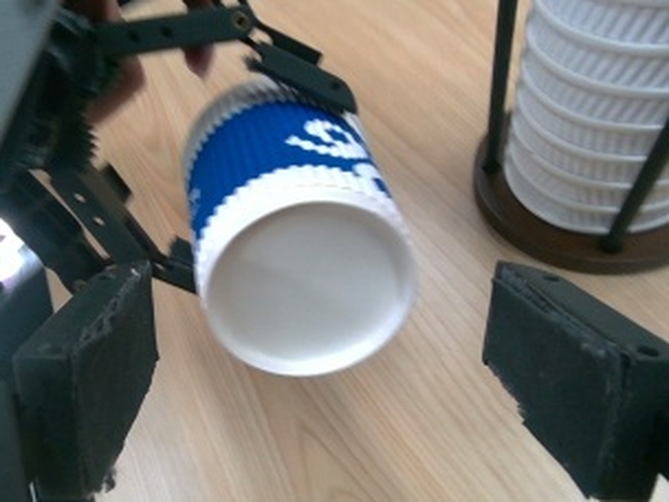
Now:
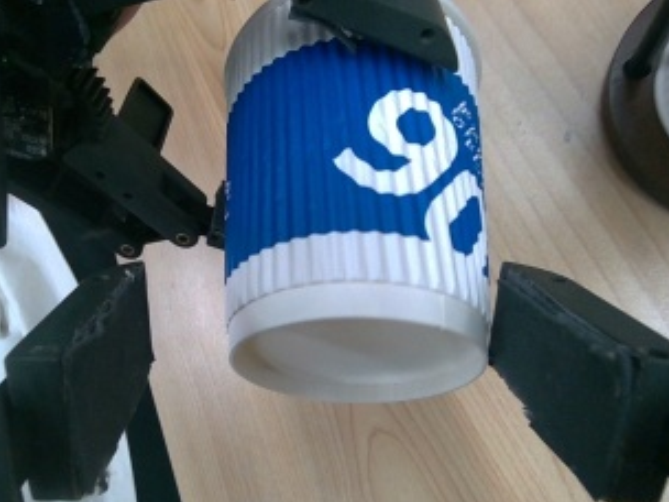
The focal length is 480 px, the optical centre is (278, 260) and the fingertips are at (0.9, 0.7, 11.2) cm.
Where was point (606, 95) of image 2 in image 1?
[476, 189]
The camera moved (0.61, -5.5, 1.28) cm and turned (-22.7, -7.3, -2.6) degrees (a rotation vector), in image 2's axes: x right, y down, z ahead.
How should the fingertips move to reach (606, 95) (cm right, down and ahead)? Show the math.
In image 1: (476, 189)
Lens distortion: small
Without the rotation = (476, 189) rotated by (22.7, 7.3, 2.6) degrees = (601, -30)
Disparity in y = -30 - 95 = -125 px
Pixels from centre = -30 - 260 = -290 px
Depth = (focal length * move down - pixels from centre * move ahead) / disparity = (480 * (-5.5) - (-290) * 1.28) / (-125) = (-2640 - (-371.2)) / (-125) = -2268.8 / (-125) = 18.2 cm
Right of the camera ≈ 12.6 cm
Down from the camera ≈ -6.3 cm
Offset = (right, down, depth) - fingertips = (12.6, -6.3, 18.2) - (0.9, 0.7, 11.2) = (11.7, -7.0, 7.0) cm
If I closed now, would that point be between the fingertips? no
